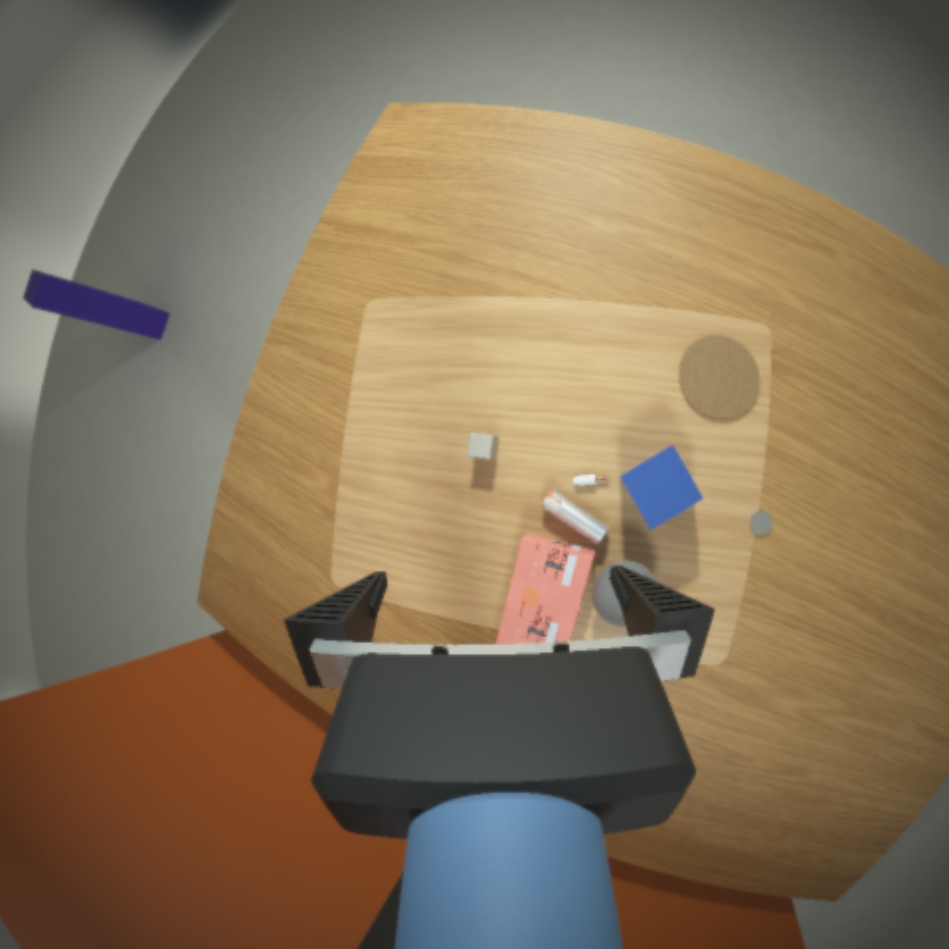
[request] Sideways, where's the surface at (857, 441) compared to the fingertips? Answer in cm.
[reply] Right 39.2 centimetres
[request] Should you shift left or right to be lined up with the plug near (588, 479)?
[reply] Right
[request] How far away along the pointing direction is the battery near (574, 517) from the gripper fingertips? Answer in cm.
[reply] 24.6 centimetres
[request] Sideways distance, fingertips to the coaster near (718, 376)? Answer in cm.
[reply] Right 23.1 centimetres
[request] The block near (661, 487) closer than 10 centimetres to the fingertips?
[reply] Nope
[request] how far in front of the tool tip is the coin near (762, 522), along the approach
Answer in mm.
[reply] 208 millimetres
